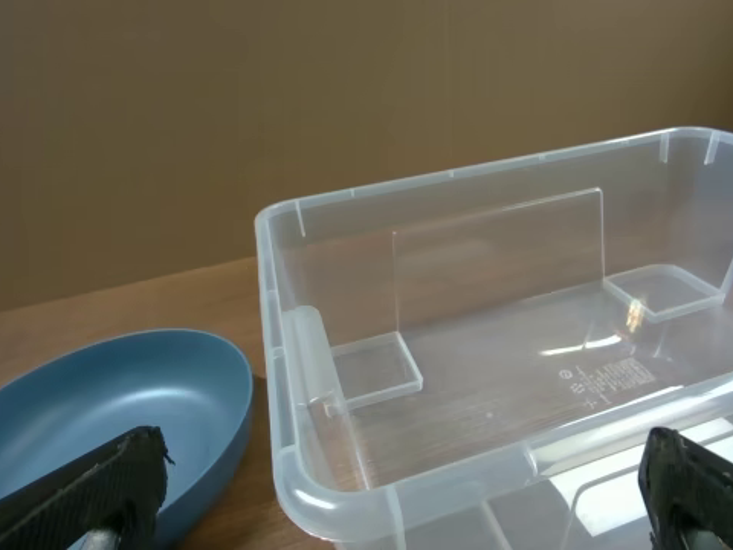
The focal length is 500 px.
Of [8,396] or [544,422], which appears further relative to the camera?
[8,396]

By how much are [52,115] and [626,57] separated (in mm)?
673

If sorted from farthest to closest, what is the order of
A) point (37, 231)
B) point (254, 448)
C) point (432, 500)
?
point (37, 231)
point (254, 448)
point (432, 500)

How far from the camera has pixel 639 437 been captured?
0.143m

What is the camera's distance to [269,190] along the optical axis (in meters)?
0.596

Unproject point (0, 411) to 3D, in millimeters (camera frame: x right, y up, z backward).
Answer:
(-251, -94, -360)

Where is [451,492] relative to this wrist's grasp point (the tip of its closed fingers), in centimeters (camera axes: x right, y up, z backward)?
(1.6, -2.6, -3.9)

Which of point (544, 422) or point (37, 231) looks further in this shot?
point (37, 231)

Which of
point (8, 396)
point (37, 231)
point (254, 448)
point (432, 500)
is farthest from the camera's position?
point (37, 231)

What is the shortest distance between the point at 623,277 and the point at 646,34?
37.3cm

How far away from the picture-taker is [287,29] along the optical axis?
0.523 metres

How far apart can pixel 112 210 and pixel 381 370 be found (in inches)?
14.50

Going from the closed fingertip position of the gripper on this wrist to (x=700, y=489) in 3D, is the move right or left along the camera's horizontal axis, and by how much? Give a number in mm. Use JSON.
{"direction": "right", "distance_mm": 45}

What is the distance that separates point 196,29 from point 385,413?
416mm

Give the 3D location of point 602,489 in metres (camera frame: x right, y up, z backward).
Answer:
(0.088, -0.080, -0.176)

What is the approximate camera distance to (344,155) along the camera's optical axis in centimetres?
59.7

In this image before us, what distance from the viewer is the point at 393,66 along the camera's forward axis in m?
0.564

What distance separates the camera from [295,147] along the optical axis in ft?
1.905

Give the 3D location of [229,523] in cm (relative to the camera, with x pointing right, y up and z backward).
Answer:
(-8.0, -14.6, -29.6)

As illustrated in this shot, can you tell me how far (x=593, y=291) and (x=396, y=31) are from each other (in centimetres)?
35.1

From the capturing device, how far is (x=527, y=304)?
1.444ft

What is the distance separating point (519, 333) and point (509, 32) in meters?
0.378

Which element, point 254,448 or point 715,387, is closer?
point 715,387

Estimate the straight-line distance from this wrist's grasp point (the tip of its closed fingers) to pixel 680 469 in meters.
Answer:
0.048

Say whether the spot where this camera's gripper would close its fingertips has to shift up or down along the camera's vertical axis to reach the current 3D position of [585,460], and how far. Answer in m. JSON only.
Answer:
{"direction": "down", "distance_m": 0.020}

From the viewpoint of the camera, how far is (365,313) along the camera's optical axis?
41.7cm

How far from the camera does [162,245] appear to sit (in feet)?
1.957
